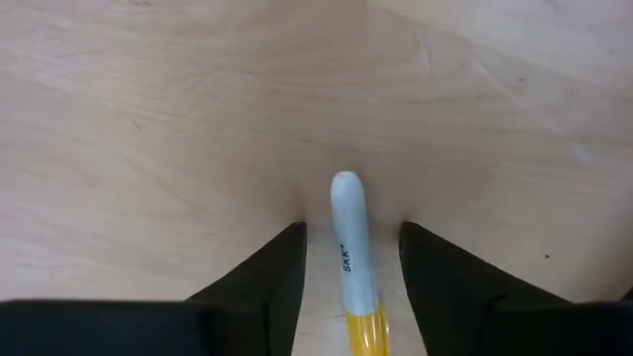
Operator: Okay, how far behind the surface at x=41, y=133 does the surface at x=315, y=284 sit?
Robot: Something like 0.033 metres.
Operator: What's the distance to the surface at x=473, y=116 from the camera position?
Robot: Roughly 0.096 metres.
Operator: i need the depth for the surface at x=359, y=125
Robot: Roughly 0.096 metres from the viewpoint.
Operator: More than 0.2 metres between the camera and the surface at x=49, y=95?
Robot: no
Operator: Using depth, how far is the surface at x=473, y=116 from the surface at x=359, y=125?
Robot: Around 0.034 metres.
